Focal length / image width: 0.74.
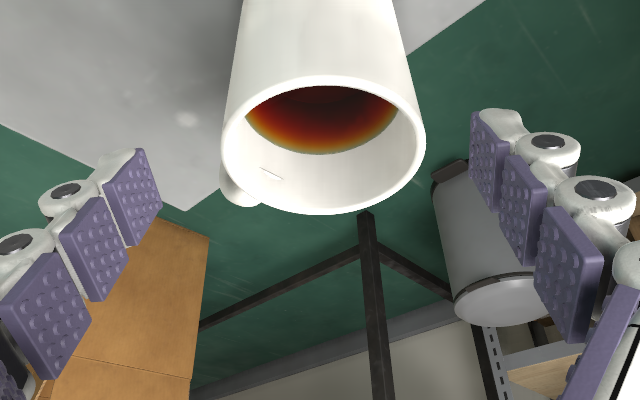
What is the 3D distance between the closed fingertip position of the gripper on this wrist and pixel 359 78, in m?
0.037

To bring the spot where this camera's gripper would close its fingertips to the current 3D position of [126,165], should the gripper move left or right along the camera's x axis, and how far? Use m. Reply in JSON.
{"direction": "left", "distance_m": 0.053}

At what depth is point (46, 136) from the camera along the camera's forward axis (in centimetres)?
30.8

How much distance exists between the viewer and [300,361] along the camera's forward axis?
7.767ft

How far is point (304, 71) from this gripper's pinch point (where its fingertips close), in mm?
35

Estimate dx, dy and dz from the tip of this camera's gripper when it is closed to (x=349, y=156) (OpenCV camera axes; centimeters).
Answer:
(1.8, -1.2, 8.3)

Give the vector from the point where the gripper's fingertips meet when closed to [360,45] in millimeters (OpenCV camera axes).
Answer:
(19, -46, 22)

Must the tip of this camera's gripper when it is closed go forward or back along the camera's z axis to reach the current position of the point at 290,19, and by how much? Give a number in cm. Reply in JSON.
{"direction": "forward", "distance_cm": 3.1}

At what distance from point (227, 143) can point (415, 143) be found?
0.236 ft

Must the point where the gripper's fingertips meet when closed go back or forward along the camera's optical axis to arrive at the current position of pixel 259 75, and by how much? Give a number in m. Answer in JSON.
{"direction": "forward", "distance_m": 0.018}

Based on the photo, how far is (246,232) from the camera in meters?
1.510

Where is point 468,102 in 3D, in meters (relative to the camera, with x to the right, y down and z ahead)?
(0.339, -0.223, 1.097)

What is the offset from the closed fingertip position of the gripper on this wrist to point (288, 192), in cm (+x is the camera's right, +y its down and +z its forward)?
(-1.0, 0.6, 7.0)

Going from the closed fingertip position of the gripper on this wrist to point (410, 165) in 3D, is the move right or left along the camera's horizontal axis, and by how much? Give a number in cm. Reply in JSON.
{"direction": "right", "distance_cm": 4.1}

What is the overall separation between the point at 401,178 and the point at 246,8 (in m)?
0.101

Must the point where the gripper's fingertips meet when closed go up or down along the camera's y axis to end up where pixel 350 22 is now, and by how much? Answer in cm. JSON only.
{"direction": "up", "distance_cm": 5.7}

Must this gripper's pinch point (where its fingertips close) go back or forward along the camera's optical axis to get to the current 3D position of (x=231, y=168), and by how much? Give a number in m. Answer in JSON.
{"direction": "forward", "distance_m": 0.043}

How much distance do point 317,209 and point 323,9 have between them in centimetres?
8.5

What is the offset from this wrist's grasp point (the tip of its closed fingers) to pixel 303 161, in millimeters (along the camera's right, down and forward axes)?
(-4, -10, 84)

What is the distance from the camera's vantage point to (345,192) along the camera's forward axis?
221 mm
